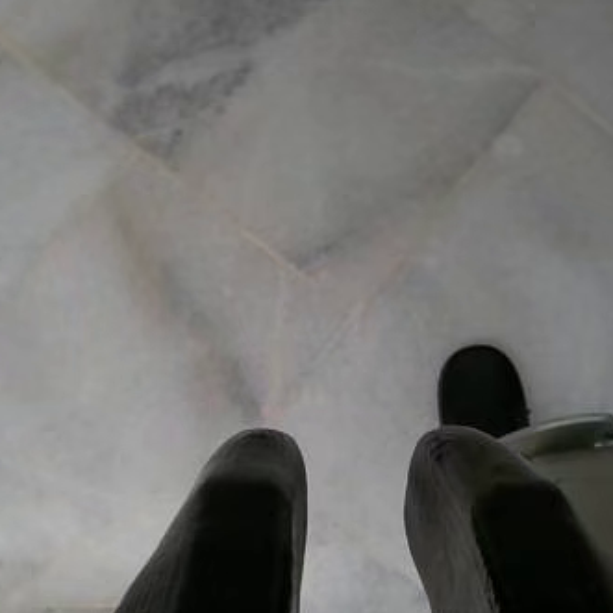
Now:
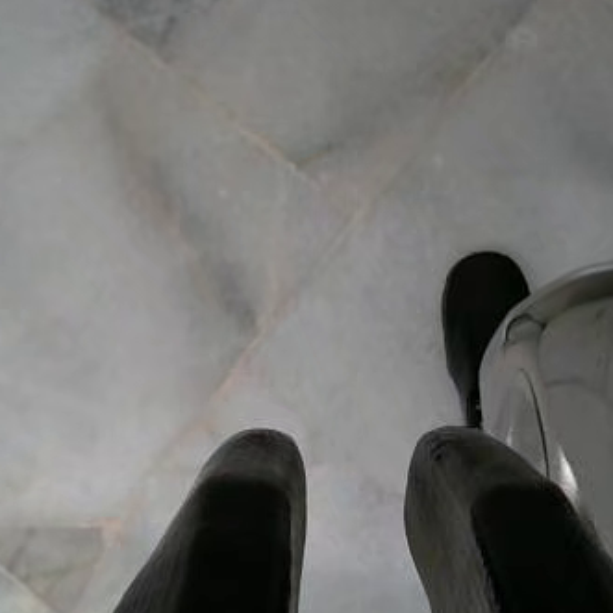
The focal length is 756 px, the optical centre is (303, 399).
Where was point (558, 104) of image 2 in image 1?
[542, 207]
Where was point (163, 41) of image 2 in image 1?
[170, 152]
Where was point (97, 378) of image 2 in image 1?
[111, 466]
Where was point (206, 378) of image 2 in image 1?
hidden
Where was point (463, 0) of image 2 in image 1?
[450, 113]
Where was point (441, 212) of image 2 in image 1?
[434, 308]
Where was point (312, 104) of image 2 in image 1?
[310, 209]
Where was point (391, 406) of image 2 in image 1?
[391, 492]
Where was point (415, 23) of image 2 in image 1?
[405, 133]
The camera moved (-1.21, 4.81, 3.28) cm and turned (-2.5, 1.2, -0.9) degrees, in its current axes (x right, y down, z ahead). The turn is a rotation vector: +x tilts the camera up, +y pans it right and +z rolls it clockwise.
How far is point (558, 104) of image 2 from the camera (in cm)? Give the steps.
Same point in image 1: (542, 207)
Lens distortion: small
With the camera's turn undone = (542, 207) rotated by (2.5, -1.2, 0.9) degrees = (531, 177)
Disparity in y = 177 - 104 = 73 px
Pixels from centre = 177 - 399 = -222 px
Depth = (focal length * move down - pixels from centre * move ahead) / disparity = (756 * 4.81 - (-222) * 3.28) / 73 = (3636.36 - (-728.16)) / 73 = 4364.52 / 73 = 59.8 cm
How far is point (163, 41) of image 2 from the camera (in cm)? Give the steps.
Same point in image 1: (170, 152)
Lens distortion: small
With the camera's turn undone = (170, 152) rotated by (2.5, -1.2, 0.9) degrees = (156, 112)
Disparity in y = 112 - 41 = 71 px
Pixels from centre = 112 - 399 = -287 px
Depth = (focal length * move down - pixels from centre * move ahead) / disparity = (756 * 4.81 - (-287) * 3.28) / 71 = (3636.36 - (-941.36)) / 71 = 4577.72 / 71 = 64.5 cm
